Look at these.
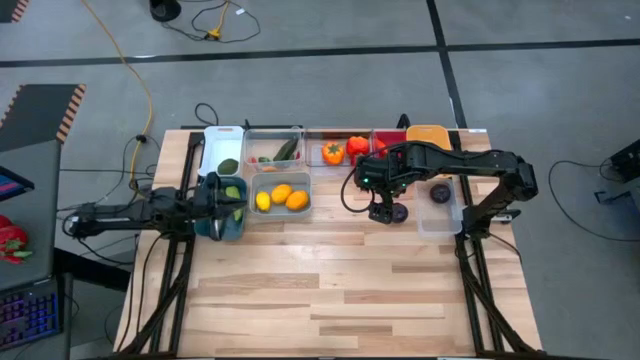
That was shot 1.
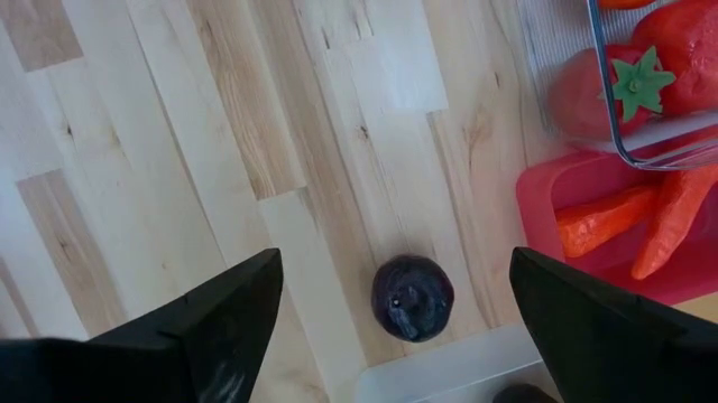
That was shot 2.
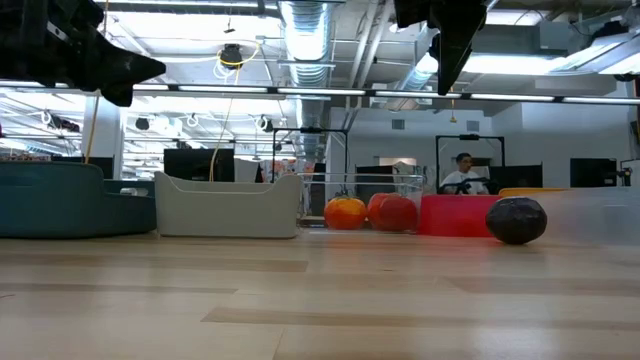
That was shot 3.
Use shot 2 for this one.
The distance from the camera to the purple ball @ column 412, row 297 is 26.9 cm.
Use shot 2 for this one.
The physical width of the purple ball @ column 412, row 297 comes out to 6.3 cm.
